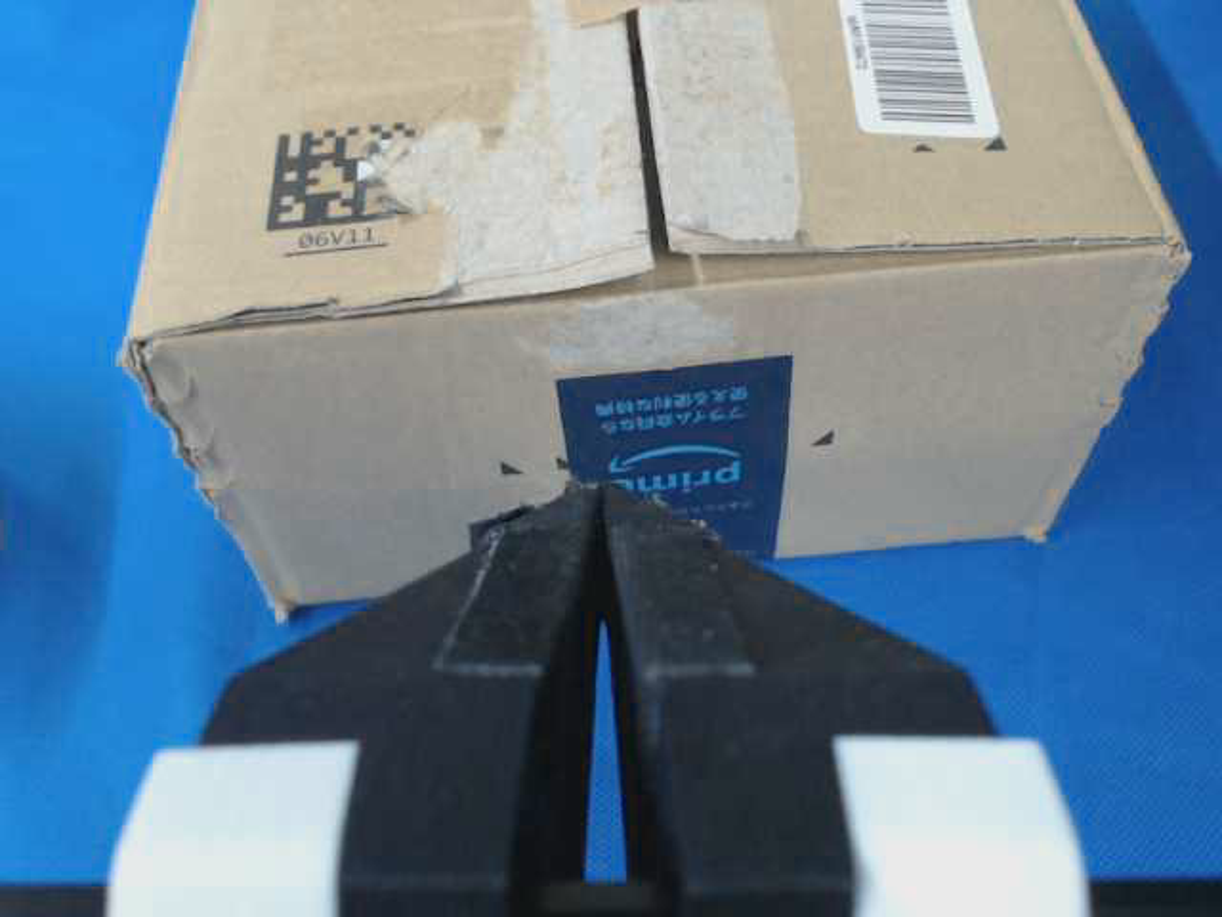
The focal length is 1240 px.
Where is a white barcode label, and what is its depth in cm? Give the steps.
Pixel: (919, 71)
Opposite edges: (850, 69), (984, 69)
Span in pixels = 984 - 850 = 134 px
Actual span ~ 2.9 cm
Depth = focal length * actual span / span in pixels = 1240 * 2.9 / 134 = 26.8 cm
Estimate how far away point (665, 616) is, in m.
0.109
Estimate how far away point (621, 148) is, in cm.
26.0
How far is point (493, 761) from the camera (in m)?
0.082
